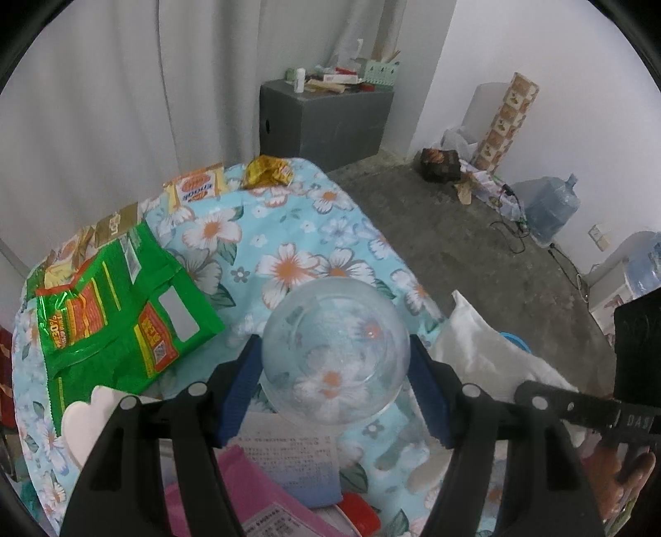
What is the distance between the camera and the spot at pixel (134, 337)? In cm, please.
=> 18.4 centimeters.
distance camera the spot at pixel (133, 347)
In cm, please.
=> 18.0 centimeters.
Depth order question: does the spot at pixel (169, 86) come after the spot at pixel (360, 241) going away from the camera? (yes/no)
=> Yes.
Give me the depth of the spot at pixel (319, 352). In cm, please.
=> 11.4 centimeters.
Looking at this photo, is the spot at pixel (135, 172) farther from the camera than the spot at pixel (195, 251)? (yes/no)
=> Yes.
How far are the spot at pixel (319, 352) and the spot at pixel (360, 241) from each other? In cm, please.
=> 19.7 centimeters.
